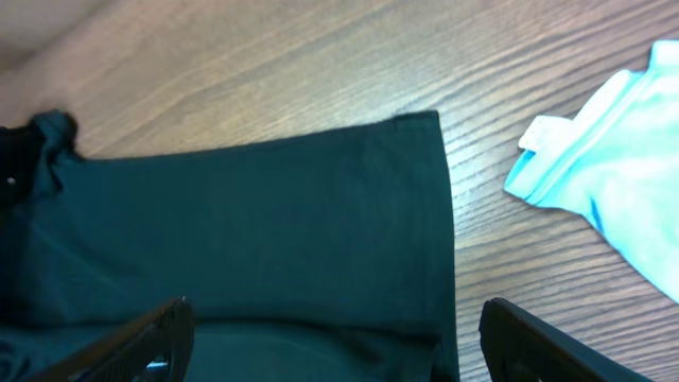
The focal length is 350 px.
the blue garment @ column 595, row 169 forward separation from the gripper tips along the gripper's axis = 124 millimeters
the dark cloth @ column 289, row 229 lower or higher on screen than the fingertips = higher
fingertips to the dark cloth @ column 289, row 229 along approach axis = 186 millimeters
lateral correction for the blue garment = 158 millimeters right
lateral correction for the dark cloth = 42 millimeters left
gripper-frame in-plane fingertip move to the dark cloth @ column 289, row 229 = 42 millimeters left / 85 millimeters down
